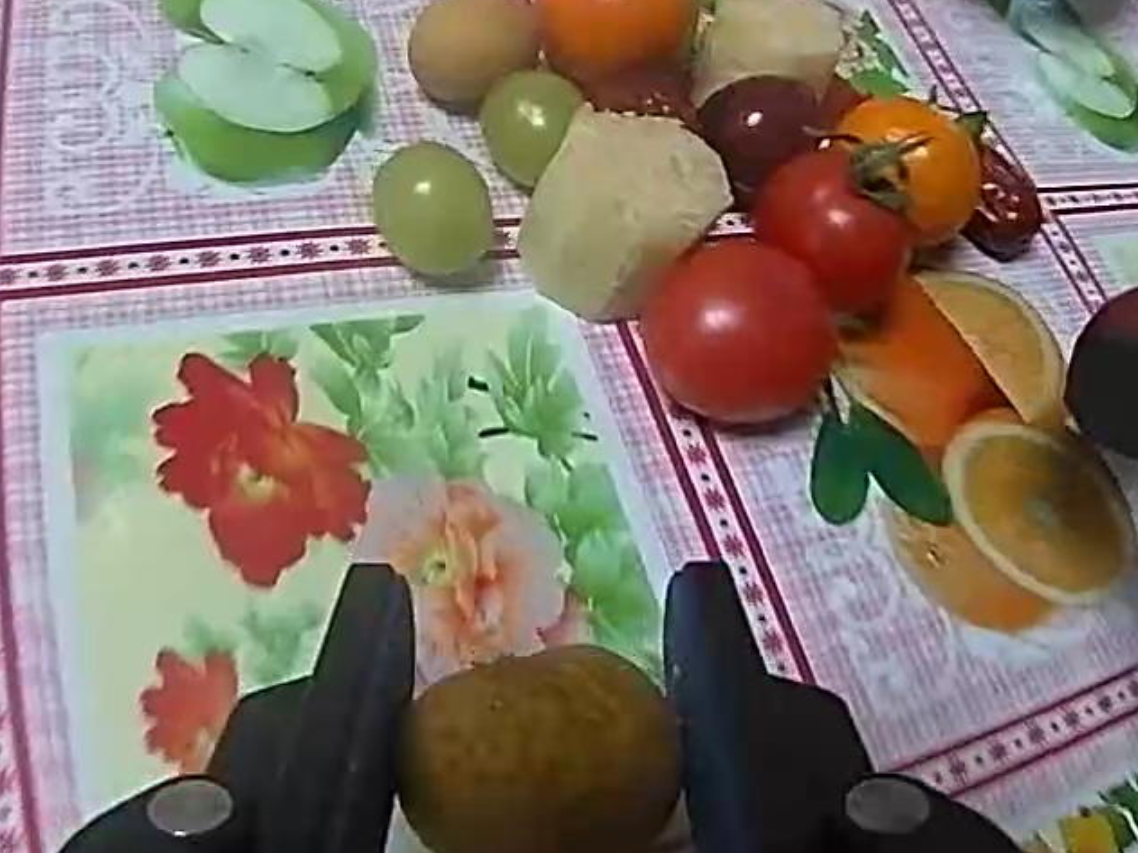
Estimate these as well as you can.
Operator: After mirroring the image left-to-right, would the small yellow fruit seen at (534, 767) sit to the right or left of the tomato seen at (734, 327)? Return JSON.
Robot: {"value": "right"}
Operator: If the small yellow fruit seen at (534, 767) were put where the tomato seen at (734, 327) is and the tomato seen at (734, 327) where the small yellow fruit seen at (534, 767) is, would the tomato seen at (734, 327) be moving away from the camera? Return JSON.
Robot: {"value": "no"}
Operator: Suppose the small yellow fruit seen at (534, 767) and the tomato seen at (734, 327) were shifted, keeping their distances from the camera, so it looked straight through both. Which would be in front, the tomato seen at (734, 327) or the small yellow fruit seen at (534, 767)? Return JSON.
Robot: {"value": "the small yellow fruit"}
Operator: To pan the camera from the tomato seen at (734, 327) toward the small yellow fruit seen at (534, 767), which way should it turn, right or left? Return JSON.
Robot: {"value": "left"}
